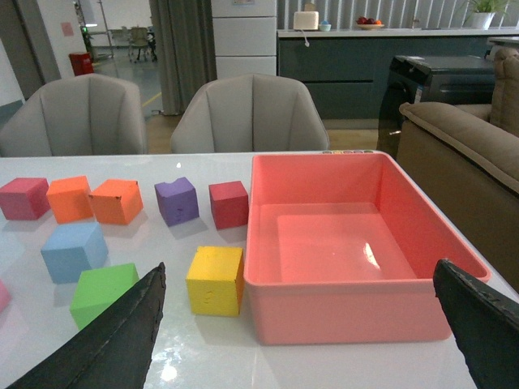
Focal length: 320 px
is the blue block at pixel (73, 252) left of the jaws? Yes
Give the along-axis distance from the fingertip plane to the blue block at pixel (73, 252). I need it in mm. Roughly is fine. About 260 mm
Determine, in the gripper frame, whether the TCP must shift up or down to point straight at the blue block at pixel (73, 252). Down
